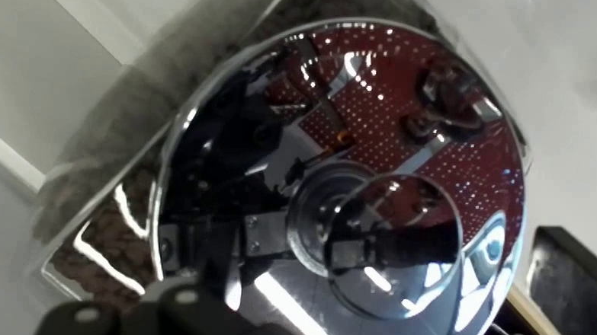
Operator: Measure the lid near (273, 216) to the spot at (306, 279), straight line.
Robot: 23 mm
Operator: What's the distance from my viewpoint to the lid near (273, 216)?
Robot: 172 mm
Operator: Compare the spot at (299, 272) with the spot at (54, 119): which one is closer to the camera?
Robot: The spot at (299, 272)
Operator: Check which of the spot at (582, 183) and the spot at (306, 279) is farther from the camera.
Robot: The spot at (582, 183)
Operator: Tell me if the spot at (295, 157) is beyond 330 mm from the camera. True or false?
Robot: False
